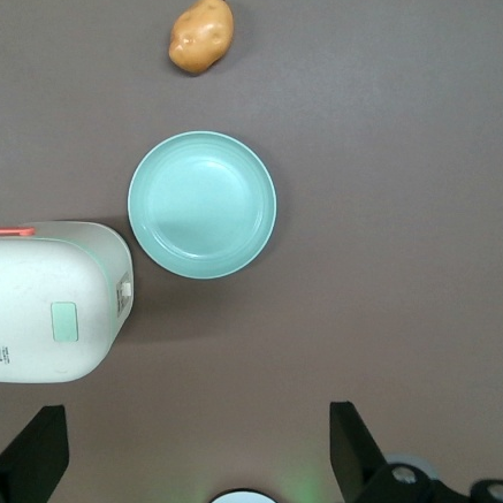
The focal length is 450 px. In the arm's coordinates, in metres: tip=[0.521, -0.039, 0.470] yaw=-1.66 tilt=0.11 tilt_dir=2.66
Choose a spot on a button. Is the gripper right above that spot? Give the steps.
Button: at (62, 311)
Going straight down, the gripper lands at: (238, 207)
Error right in the picture ≈ -0.180 m
Error up in the picture ≈ -0.081 m
Picture right, in the arm's axes = (cos(yaw), sin(yaw)) = (cos(-1.66), sin(-1.66)) = (-0.089, -0.996)
Picture up, in the arm's axes = (-sin(yaw), cos(yaw)) = (0.996, -0.089)
Move = error right · picture right + error up · picture up = -0.180 · (-0.089, -0.996) + (-0.081) · (0.996, -0.089) = (-0.065, 0.186) m
Target = tip + move = (0.521, -0.039) + (-0.065, 0.186) = (0.456, 0.147) m
Distance to move = √((-0.065)² + 0.186²) = 0.197 m
Lined up (within 0.02 m)? 0.197 ≥ 0.02, so no
